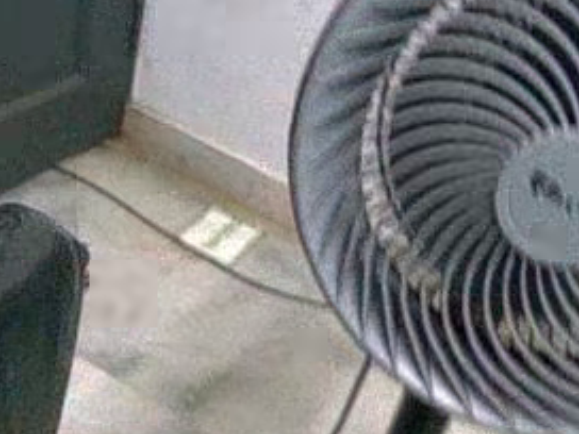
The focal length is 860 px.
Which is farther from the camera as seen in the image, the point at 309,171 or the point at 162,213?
the point at 162,213

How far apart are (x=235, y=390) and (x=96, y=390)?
0.564 feet

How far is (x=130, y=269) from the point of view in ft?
4.05

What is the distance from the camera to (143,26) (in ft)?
4.55

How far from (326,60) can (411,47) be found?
38 millimetres

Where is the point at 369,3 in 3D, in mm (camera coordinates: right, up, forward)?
(34, 92, 372)

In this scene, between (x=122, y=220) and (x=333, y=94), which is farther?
(x=122, y=220)

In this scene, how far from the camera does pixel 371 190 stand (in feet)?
1.36

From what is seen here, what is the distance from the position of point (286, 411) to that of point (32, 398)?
1031 mm

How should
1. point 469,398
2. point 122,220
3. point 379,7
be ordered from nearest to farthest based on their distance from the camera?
1. point 379,7
2. point 469,398
3. point 122,220

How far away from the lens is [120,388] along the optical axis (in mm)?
1061

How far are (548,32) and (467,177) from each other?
0.239 ft

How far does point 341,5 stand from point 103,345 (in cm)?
82.2

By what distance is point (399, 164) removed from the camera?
40.5cm

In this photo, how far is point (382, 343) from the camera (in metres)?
0.43

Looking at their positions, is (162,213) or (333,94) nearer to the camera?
(333,94)

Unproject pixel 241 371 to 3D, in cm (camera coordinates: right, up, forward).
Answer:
(-6.3, -20.0, 112.6)

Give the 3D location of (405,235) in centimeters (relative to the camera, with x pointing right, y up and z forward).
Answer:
(5.6, -0.9, 41.6)

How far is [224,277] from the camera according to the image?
126.6 centimetres

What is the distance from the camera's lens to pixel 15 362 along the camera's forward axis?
78mm

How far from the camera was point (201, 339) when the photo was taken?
3.792 feet

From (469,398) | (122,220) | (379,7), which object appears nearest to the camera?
(379,7)

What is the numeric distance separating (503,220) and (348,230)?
76 mm
